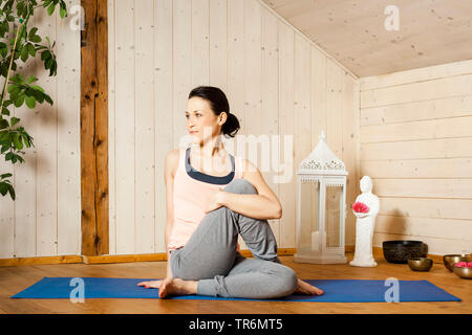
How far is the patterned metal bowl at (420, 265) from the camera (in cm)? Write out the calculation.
Edge pixels: (407, 263), (433, 263)
True size ≈ 14.0 cm
Apparent size = 433 - 407 = 26 px
Focal length ≈ 560 px
Distance from the camera = focal length · true size / apparent size = 560 · 14.0 / 26 = 301.5 cm
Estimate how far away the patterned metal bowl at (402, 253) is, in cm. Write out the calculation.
Edge pixels: (382, 251), (427, 251)
True size ≈ 27.6 cm
Apparent size = 427 - 382 = 45 px
Distance from the camera = focal length · true size / apparent size = 560 · 27.6 / 45 = 343.5 cm
